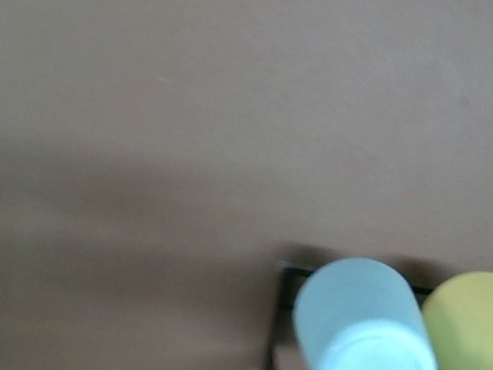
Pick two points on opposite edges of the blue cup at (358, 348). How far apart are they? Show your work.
Real size ≈ 6.4 cm
Endpoints: (307, 367), (425, 324)
Apparent size = √((425 - 307)² + (367 - 324)²) = 126 px
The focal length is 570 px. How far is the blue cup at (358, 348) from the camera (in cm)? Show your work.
Distance from the camera = focal length × real size / apparent size = 570 × 6.4 / 126 = 29.0 cm
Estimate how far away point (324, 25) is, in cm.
40.8
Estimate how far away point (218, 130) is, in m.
0.412
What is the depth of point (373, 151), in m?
0.419
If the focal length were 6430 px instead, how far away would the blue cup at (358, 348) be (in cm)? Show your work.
Distance from the camera = focal length × real size / apparent size = 6430 × 6.4 / 126 = 326.6 cm
